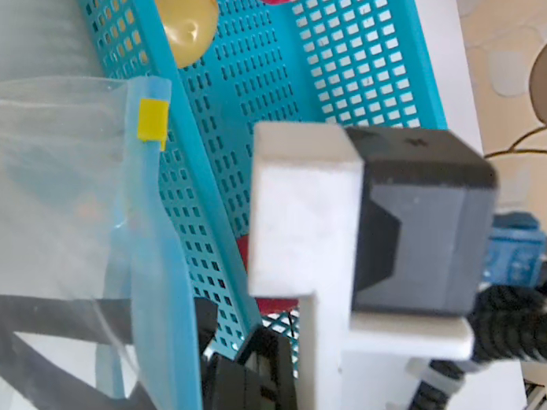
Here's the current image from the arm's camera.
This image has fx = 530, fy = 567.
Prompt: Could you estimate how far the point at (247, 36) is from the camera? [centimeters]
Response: Around 43.6 centimeters

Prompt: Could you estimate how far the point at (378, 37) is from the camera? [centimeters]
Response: Around 43.9 centimeters

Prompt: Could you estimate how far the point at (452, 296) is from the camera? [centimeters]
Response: Around 10.8 centimeters

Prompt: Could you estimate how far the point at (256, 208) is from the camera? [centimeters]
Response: Around 10.1 centimeters

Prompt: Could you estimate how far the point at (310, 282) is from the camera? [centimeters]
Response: Around 10.5 centimeters

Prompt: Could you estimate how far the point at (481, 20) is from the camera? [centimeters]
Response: Around 78.6 centimeters

